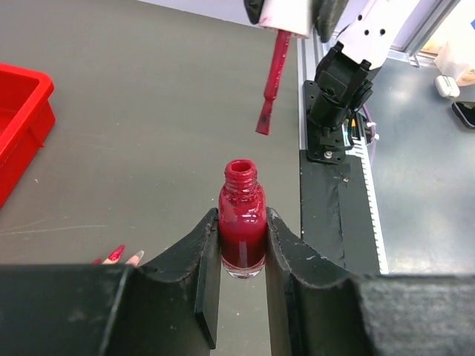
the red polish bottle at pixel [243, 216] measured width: 1.9 cm.
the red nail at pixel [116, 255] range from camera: 34.4 cm.
